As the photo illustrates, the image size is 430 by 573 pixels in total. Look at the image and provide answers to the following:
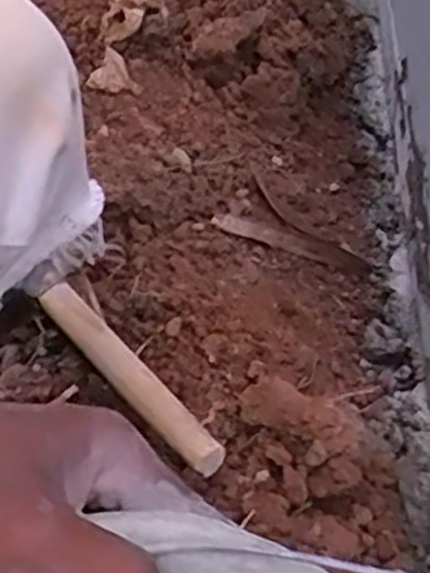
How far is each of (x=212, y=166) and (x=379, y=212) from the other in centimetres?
21.3

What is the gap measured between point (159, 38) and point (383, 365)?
16.86 inches

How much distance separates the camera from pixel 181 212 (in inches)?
29.27

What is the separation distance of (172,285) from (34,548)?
1.529 ft

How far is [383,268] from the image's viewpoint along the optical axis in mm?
813

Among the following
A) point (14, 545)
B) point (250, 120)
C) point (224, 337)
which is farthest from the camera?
point (250, 120)

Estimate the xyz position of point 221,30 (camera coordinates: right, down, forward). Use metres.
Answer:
(0.007, -0.274, 0.869)

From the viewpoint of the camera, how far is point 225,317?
67.7 centimetres

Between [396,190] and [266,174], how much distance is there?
17.2 cm

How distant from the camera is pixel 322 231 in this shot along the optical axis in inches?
32.88

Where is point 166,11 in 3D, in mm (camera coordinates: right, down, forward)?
(-53, -306, 905)

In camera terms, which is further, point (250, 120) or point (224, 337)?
point (250, 120)

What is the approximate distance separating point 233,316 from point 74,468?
0.422 m

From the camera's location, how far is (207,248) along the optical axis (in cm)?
72.6

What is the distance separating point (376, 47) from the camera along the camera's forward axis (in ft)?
3.482

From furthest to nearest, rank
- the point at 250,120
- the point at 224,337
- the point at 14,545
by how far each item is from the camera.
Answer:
the point at 250,120 → the point at 224,337 → the point at 14,545

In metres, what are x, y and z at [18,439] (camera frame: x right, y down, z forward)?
(-0.059, 0.046, 0.261)

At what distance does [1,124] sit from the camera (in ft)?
1.131

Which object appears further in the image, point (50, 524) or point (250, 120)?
point (250, 120)

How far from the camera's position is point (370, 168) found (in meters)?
0.942

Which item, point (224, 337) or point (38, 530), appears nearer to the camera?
point (38, 530)

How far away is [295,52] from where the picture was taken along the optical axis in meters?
0.910

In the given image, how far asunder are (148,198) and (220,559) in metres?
0.480
